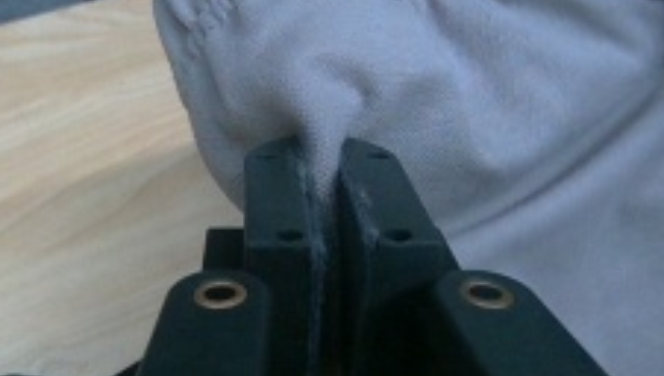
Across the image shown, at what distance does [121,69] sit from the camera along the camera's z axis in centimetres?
30.1

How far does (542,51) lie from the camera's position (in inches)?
5.46

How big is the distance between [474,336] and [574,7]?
10.2cm

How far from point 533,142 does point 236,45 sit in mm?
61

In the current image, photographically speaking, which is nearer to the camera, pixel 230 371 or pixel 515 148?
pixel 230 371

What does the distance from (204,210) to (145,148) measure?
43 mm

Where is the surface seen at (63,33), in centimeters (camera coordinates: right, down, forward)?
(-13.8, -7.9, 31.1)

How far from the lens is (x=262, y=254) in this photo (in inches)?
3.04

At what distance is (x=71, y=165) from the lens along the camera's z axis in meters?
0.261

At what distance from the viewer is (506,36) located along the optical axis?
0.457 ft

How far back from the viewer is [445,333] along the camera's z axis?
7.0 cm

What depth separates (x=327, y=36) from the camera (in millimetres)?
117

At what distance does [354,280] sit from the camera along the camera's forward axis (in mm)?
85

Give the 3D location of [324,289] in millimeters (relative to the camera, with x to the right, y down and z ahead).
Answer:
(-1, 14, 92)

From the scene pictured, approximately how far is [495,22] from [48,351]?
0.579 feet

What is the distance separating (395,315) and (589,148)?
7.8 centimetres

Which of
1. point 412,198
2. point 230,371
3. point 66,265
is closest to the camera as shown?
point 230,371

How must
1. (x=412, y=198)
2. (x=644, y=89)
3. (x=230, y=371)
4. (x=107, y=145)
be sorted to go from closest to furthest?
1. (x=230, y=371)
2. (x=412, y=198)
3. (x=644, y=89)
4. (x=107, y=145)

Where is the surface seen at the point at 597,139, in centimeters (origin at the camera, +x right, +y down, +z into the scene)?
(5.5, -1.0, 14.0)

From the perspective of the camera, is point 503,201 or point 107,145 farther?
point 107,145

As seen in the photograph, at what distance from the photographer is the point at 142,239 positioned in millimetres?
245

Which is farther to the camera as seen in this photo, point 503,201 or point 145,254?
point 145,254

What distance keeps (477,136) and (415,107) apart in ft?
0.049
